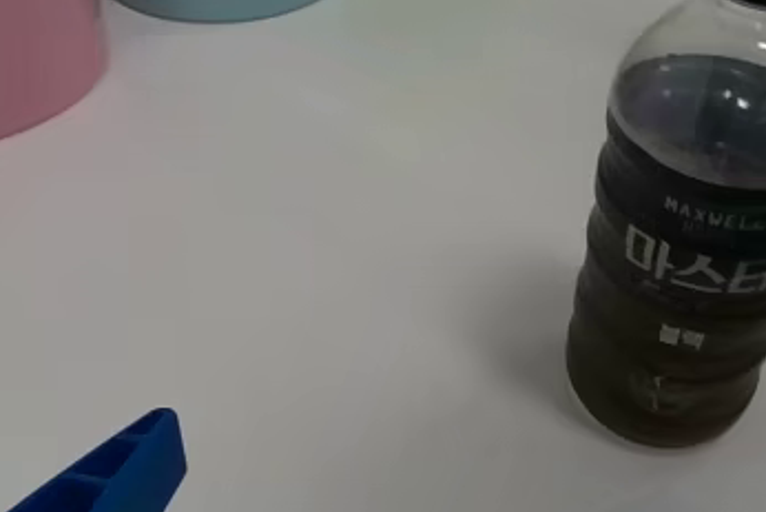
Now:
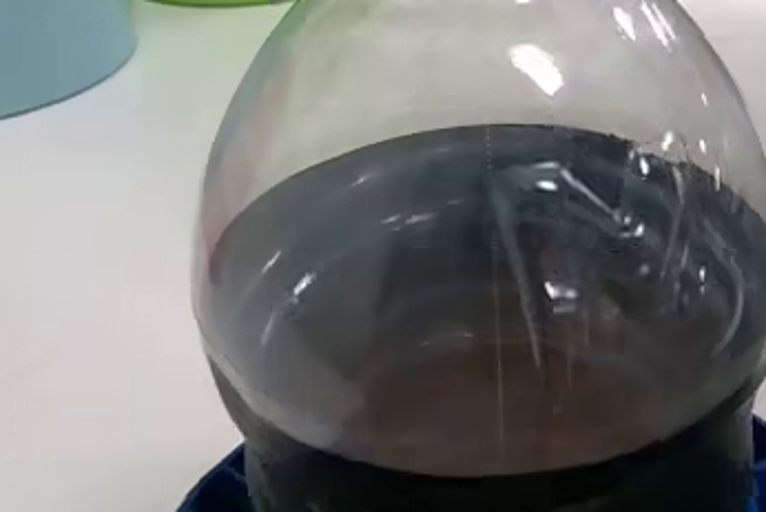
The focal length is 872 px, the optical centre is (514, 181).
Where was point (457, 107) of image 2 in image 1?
[711, 44]
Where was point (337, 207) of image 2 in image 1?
[662, 79]
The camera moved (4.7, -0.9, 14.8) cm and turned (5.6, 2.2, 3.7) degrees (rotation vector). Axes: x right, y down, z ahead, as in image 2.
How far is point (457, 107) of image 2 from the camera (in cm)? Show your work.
Match in image 1: (711, 44)
Lens distortion: small
Without the rotation = (711, 44) rotated by (-5.6, -2.2, -3.7) degrees = (668, 120)
Shift in x = 668 - 457 = 211 px
Pixels from centre = 668 - 514 = 154 px
Depth = (focal length × move right - pixels from centre × move ahead) / shift = (872 × 4.7 - 154 × 14.8) / 211 = (4098.4 - 2279.2) / 211 = 1819.2 / 211 = 8.6 cm
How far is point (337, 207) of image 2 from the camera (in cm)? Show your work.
Match in image 1: (662, 79)
Lens distortion: small
Without the rotation = (662, 79) rotated by (-5.6, -2.2, -3.7) degrees = (623, 157)
Shift in x = 623 - 337 = 286 px
Pixels from centre = 623 - 514 = 109 px
Depth = (focal length × move right - pixels from centre × move ahead) / shift = (872 × 4.7 - 109 × 14.8) / 286 = (4098.4 - 1613.2) / 286 = 2485.2 / 286 = 8.7 cm
